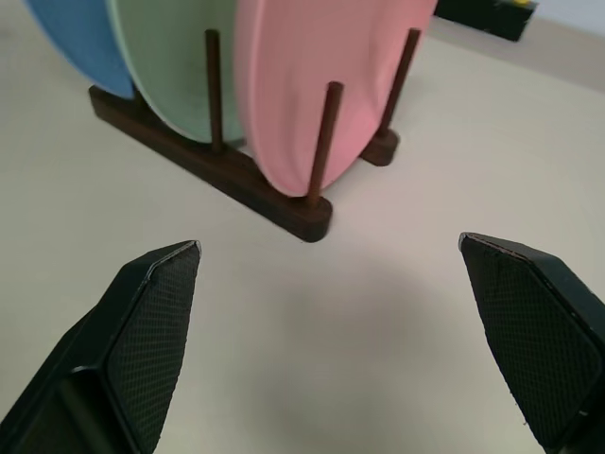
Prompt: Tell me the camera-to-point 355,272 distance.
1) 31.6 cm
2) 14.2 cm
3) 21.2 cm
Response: 3

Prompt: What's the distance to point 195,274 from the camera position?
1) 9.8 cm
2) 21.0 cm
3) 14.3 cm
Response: 1

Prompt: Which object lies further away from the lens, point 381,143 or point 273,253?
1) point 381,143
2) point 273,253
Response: 1

